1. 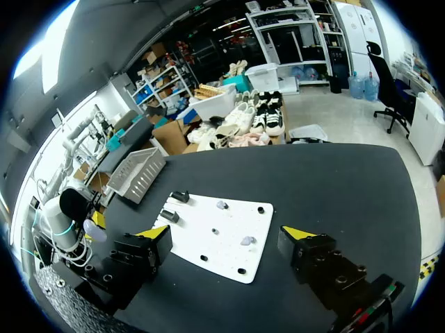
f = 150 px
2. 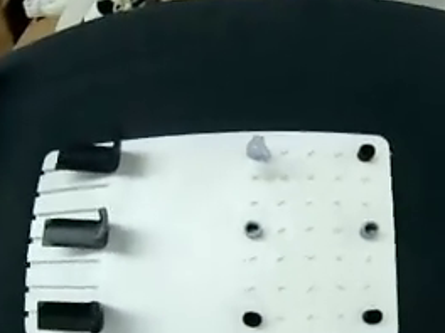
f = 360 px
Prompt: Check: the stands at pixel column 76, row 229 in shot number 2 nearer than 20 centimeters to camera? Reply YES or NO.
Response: NO

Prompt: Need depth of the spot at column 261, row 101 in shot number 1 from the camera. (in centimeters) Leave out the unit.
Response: 103.3

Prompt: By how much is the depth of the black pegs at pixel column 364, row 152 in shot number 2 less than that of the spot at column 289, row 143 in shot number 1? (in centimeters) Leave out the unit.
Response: 91.3

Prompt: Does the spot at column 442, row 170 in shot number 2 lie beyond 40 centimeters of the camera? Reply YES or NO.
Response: NO

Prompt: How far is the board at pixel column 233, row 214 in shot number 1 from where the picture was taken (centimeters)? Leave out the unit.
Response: 29.5

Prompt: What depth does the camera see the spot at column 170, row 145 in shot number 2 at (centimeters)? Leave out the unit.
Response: 28.6

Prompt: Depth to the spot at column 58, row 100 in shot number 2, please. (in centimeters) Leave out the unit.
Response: 35.1

